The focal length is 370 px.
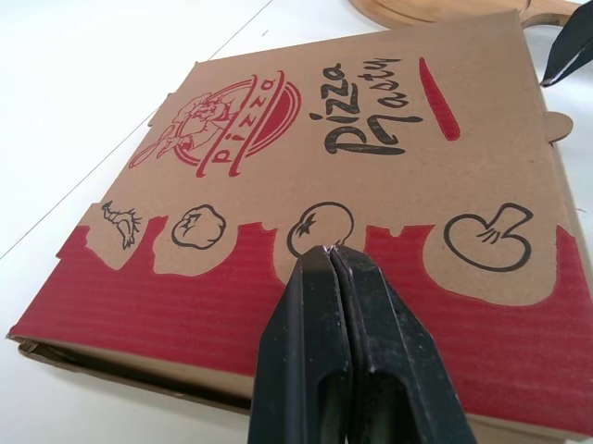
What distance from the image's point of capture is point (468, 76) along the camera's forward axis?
0.482ft

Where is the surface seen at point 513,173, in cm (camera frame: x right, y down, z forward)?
(6.6, -1.5, 11.2)

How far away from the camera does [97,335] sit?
0.388 ft

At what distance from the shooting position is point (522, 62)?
0.146 m

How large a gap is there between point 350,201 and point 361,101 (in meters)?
0.057

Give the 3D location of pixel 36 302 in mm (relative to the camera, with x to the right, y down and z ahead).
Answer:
(-99, 30, 135)

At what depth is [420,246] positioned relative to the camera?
0.340 ft

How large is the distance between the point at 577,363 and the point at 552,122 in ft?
0.264

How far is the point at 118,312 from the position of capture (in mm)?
121

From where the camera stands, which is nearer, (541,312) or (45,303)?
(541,312)

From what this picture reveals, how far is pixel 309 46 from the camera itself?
0.637 ft

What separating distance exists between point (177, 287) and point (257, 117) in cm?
9.0

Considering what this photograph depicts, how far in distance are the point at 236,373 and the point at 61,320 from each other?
7.3 centimetres

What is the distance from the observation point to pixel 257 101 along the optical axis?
0.179m

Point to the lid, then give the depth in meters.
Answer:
[370, 139], 0.136 meters

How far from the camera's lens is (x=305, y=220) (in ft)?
0.391

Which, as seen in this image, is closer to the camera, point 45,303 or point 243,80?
point 45,303

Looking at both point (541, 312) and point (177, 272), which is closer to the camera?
point (541, 312)
